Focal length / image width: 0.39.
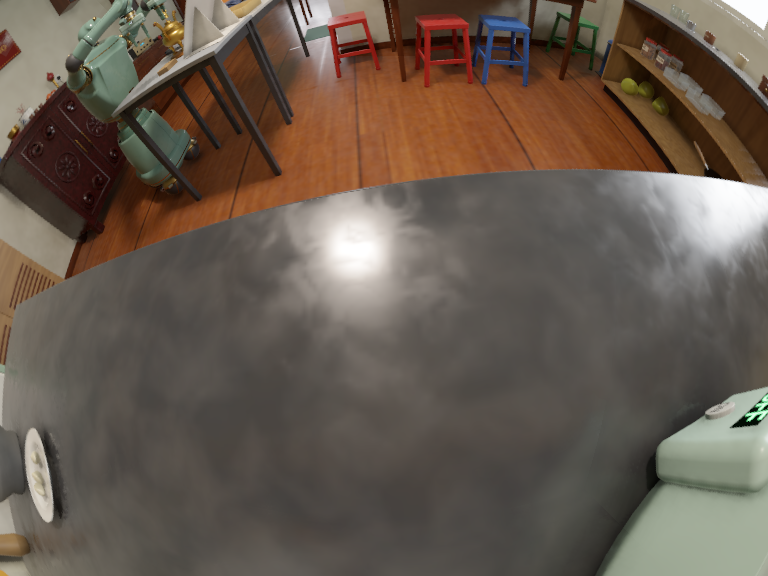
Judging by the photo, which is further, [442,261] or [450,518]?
[442,261]

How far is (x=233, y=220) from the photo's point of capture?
0.648ft

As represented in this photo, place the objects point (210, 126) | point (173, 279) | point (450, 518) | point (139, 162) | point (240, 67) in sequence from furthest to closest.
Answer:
1. point (240, 67)
2. point (210, 126)
3. point (139, 162)
4. point (173, 279)
5. point (450, 518)

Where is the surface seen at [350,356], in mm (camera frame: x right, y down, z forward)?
(-17, 35, 147)

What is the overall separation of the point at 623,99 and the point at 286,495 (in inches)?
99.95

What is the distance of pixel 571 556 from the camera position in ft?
0.28

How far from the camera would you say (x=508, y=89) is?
153.1 centimetres

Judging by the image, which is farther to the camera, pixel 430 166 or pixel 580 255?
pixel 430 166

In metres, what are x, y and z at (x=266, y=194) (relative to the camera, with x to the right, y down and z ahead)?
(-0.608, -0.484, 1.398)

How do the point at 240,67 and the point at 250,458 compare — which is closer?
the point at 250,458

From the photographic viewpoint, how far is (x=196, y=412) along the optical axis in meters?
0.14

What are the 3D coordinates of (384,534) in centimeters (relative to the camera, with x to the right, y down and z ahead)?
(0.0, 12.0, 10.9)

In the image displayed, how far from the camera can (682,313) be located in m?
0.12

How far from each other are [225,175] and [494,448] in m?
1.91

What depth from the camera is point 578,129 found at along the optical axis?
1325 millimetres

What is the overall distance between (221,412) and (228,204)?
1.58m

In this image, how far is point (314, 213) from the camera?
18.7cm

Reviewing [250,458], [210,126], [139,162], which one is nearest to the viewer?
[250,458]

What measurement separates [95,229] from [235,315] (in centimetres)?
273.5

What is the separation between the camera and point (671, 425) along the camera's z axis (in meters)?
0.10

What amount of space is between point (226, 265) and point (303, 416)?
11.4 cm

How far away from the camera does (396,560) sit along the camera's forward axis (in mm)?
102

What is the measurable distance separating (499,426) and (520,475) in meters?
0.03
